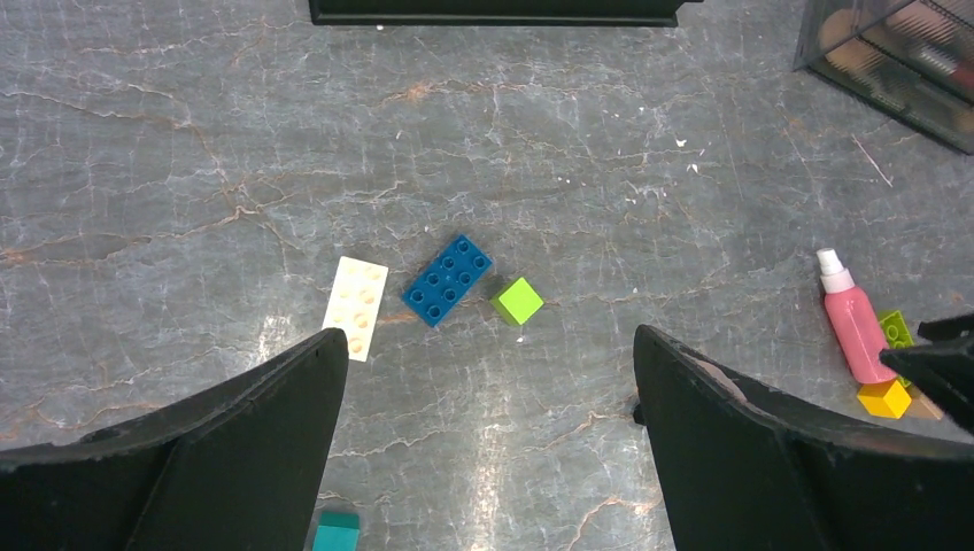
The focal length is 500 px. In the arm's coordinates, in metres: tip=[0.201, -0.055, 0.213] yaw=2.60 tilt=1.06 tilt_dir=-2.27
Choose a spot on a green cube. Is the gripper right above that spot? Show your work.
Green cube: at (516, 301)
Spot straight below the gripper: (409, 348)
Error right in the picture ≈ 0.071 m
Error up in the picture ≈ 0.032 m
Picture right, in the arm's axes = (cos(yaw), sin(yaw)) = (cos(2.60), sin(2.60)) = (-0.857, 0.516)
Picture up, in the arm's axes = (-sin(yaw), cos(yaw)) = (-0.516, -0.857)
Move = error right × picture right + error up × picture up = 0.071 × (-0.857, 0.516) + 0.032 × (-0.516, -0.857) = (-0.077, 0.009) m
New position = tip + move = (0.201, -0.055) + (-0.077, 0.009) = (0.124, -0.046) m
Distance to move = √((-0.077)² + 0.009²) = 0.078 m
Lined up (within 0.02 m)? 0.078 ≥ 0.02, so no
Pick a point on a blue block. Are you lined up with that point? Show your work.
Blue block: at (445, 281)
Spot straight below the gripper: (409, 348)
Error right in the picture ≈ 0.023 m
Error up in the picture ≈ 0.047 m
Picture right, in the arm's axes = (cos(yaw), sin(yaw)) = (cos(2.60), sin(2.60)) = (-0.857, 0.516)
Picture up, in the arm's axes = (-sin(yaw), cos(yaw)) = (-0.516, -0.857)
Move = error right × picture right + error up × picture up = 0.023 × (-0.857, 0.516) + 0.047 × (-0.516, -0.857) = (-0.044, -0.028) m
New position = tip + move = (0.201, -0.055) + (-0.044, -0.028) = (0.157, -0.083) m
Distance to move = √((-0.044)² + (-0.028)²) = 0.052 m
Lined up (within 0.02 m)? 0.052 ≥ 0.02, so no
